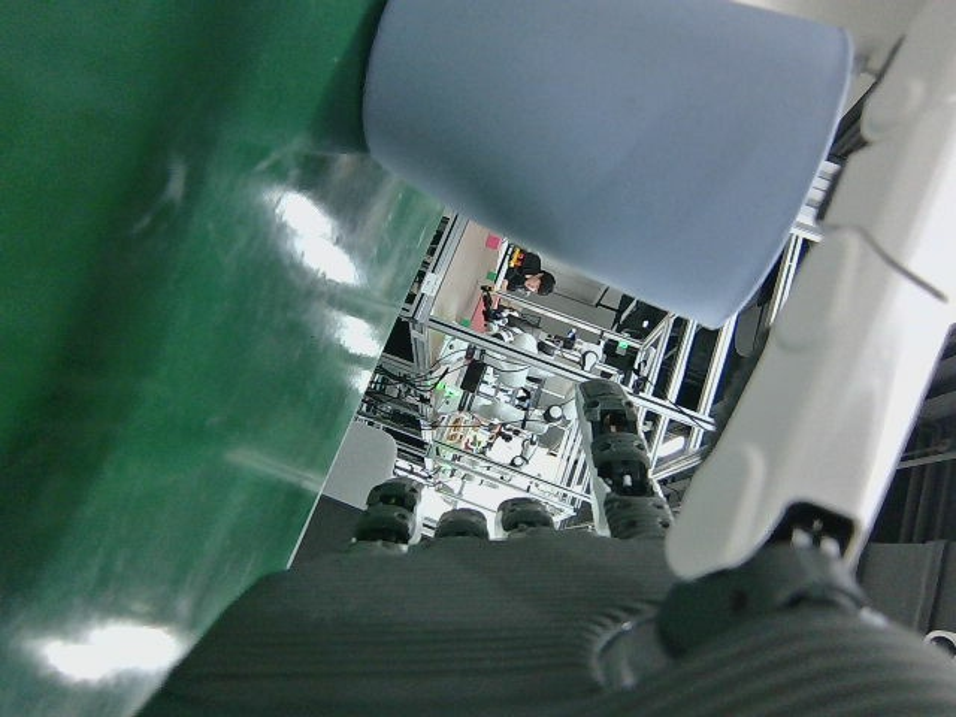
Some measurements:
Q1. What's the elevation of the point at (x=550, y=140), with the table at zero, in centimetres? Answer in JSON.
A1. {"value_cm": 4.5}

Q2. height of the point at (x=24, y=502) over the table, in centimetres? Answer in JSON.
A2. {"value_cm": 0.0}

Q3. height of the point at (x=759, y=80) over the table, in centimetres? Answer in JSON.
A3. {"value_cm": 7.9}

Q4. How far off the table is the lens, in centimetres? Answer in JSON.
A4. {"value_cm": 5.1}

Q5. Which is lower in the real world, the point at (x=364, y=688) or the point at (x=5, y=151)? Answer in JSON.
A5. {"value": "point at (x=5, y=151)"}

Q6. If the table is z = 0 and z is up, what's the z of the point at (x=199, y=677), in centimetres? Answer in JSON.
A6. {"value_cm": 3.1}

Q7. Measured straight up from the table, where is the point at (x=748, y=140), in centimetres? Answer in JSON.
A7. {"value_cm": 8.1}

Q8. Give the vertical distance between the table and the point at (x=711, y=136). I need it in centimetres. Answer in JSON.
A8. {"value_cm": 7.4}

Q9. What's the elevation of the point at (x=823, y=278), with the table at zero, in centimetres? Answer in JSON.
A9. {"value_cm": 8.2}

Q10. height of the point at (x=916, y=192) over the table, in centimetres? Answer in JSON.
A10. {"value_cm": 8.7}

